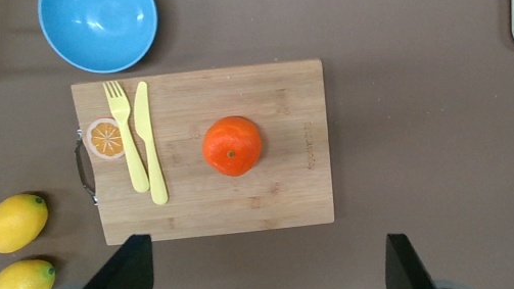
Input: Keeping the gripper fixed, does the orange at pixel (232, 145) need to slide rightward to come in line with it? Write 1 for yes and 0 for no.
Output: 1
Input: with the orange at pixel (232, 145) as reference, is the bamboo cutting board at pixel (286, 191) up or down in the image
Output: down
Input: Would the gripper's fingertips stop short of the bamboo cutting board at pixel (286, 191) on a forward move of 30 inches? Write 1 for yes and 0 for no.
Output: 0
